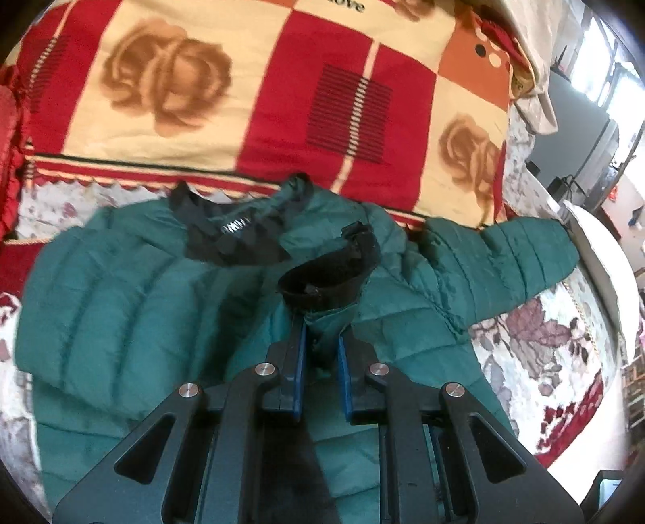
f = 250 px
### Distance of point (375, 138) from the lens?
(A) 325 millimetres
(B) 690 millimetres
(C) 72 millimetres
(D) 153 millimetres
A

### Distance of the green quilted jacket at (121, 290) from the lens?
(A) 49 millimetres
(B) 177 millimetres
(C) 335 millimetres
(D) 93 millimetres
B

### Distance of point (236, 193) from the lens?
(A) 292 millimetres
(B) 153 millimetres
A

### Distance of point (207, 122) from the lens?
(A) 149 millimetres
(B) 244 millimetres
B

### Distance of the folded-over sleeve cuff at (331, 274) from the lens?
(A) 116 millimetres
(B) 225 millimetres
A

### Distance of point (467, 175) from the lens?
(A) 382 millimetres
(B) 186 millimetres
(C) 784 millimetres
A

